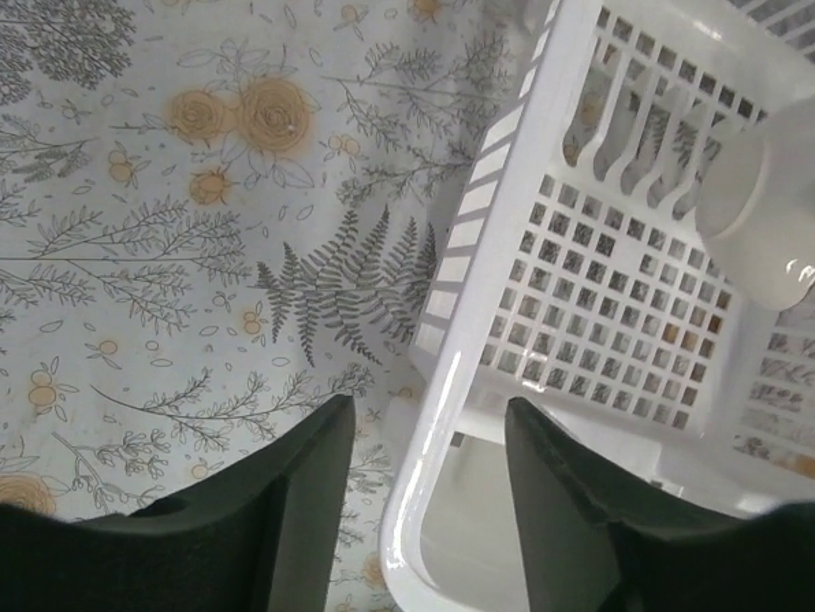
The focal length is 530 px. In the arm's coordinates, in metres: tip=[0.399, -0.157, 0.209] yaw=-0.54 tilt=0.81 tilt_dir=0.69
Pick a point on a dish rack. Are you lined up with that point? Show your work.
Dish rack: at (579, 297)
Where the gripper would land if lowered straight down: (328, 329)
Gap right in the picture ~ 0.177 m
Gap up in the picture ~ 0.018 m
Picture right, in the arm's axes = (cos(yaw), sin(yaw)) = (cos(-0.54), sin(-0.54)) = (0.858, -0.514)
Picture up, in the arm's axes = (-sin(yaw), cos(yaw)) = (0.514, 0.858)
Move = gap right * picture right + gap up * picture up = 0.177 * (0.858, -0.514) + 0.018 * (0.514, 0.858) = (0.161, -0.076) m
Goal = tip + move = (0.399, -0.157) + (0.161, -0.076) = (0.560, -0.233) m
Distance to move = sqrt(0.161**2 + (-0.076)**2) = 0.178 m
Lined up (within 0.02 m)? 0.178 >= 0.02, so no
